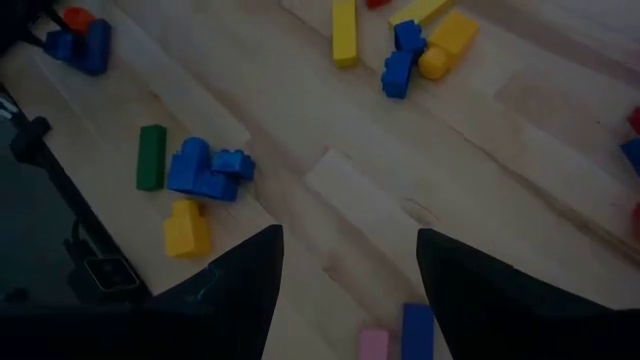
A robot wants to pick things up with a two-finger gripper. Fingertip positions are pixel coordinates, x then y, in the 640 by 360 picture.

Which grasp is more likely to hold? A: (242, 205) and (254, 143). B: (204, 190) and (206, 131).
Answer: A

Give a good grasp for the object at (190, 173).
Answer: [[206, 135], [222, 210]]

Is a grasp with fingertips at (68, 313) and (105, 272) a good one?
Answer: No

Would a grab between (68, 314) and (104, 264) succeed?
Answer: No

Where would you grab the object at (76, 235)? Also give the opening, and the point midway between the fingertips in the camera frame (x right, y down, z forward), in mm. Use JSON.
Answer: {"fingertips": [[85, 299], [114, 241]], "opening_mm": 65, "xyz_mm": [-232, 92, 335]}

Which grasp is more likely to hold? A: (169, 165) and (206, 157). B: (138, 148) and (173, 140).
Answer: B

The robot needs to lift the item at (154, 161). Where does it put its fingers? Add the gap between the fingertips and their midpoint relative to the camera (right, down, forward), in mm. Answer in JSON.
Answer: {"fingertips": [[135, 167], [173, 165]], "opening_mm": 51, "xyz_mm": [-195, -17, 374]}

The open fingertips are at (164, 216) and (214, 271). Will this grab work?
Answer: Yes

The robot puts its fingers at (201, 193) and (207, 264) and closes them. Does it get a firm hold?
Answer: No

